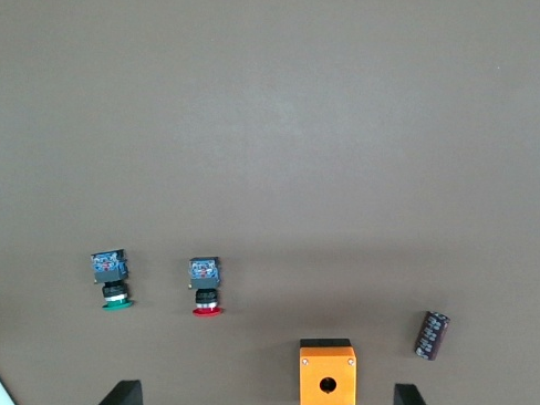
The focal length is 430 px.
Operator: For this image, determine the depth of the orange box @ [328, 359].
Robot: It's 55.1 centimeters away.
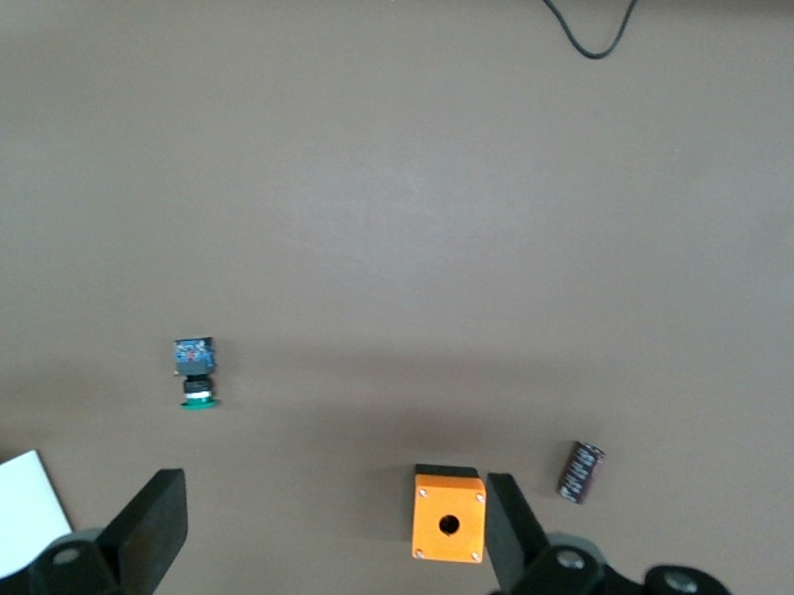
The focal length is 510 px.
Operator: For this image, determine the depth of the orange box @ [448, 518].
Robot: It's 54.2 centimeters away.
